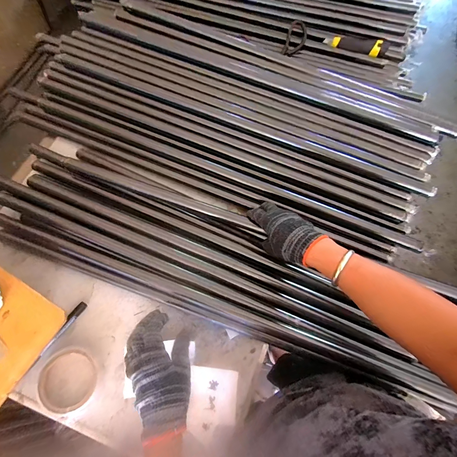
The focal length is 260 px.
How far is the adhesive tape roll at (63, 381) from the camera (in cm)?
42.3
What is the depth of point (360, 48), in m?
0.665
